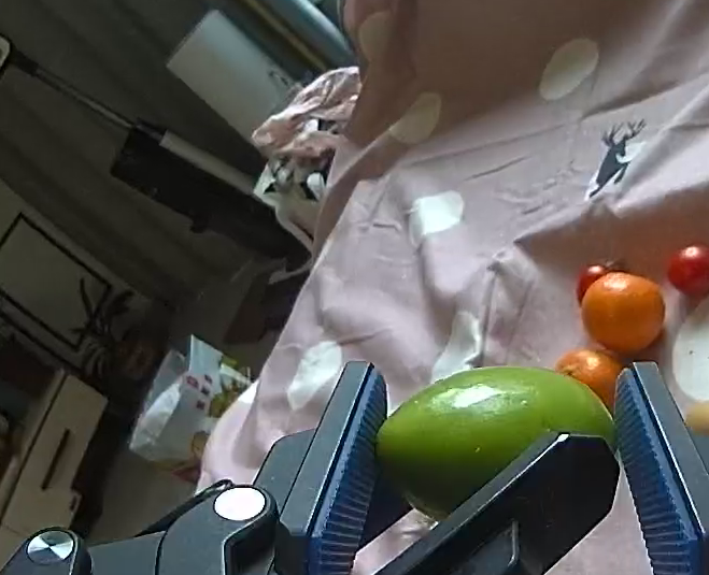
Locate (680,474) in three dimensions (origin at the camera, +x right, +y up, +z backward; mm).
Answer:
(43, -27, -80)

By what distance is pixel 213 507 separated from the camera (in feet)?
0.278

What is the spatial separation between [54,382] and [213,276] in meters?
0.699

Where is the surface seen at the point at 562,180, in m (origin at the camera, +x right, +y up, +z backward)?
(0.157, 0.081, -0.483)

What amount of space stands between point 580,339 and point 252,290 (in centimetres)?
167.0

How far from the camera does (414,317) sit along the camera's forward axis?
52.9 centimetres

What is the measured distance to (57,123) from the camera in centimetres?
195.2

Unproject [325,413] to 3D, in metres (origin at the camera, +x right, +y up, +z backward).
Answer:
(-0.005, -0.020, -0.107)

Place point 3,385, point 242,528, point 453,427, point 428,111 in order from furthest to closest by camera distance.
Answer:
point 3,385
point 428,111
point 453,427
point 242,528

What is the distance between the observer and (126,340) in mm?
2483

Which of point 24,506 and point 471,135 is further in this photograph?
point 24,506

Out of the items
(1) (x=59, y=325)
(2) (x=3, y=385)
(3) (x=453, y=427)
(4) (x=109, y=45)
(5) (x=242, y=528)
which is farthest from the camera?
(1) (x=59, y=325)

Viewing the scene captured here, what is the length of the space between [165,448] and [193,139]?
0.873 metres

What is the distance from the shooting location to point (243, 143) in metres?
1.626

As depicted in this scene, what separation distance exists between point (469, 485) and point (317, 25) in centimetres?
130.9

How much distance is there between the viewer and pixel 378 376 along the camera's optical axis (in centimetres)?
11.9

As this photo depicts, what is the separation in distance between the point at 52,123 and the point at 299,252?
3.333 ft

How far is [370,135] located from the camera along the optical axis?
76.4 centimetres

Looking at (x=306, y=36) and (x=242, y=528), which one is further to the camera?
(x=306, y=36)

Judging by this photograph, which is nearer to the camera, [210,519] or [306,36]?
[210,519]

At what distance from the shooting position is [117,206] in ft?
7.295

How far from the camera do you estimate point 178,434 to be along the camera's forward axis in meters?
1.126

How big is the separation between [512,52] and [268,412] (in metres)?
0.427
